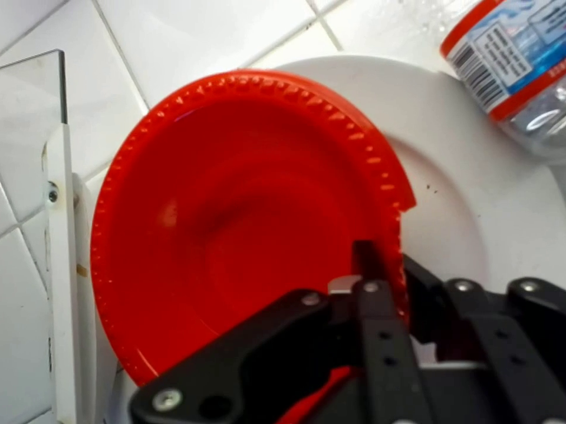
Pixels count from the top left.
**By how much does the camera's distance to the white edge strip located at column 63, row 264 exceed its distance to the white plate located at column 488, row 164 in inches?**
Approximately 1.3 inches.

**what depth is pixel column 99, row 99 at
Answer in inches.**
Looks like 10.8 inches.

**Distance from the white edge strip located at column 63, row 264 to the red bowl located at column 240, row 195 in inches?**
That's roughly 3.8 inches.

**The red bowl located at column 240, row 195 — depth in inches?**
8.2 inches from the camera.

